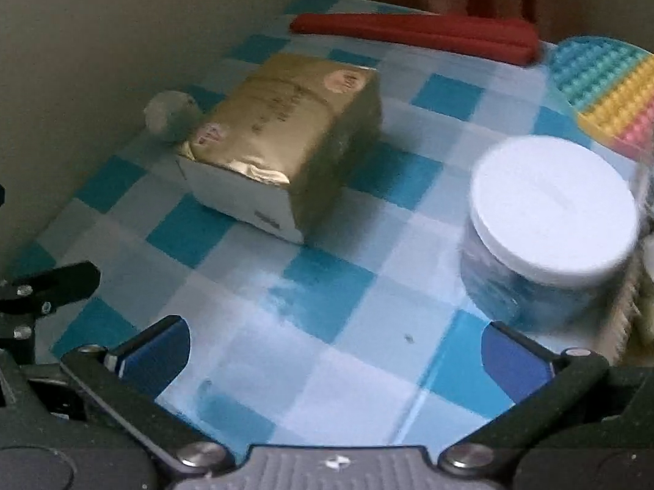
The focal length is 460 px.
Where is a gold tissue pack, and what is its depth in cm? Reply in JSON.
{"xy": [269, 158], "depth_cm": 27.2}
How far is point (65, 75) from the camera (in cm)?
30.9
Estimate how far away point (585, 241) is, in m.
0.205
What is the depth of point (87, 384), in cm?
7.8
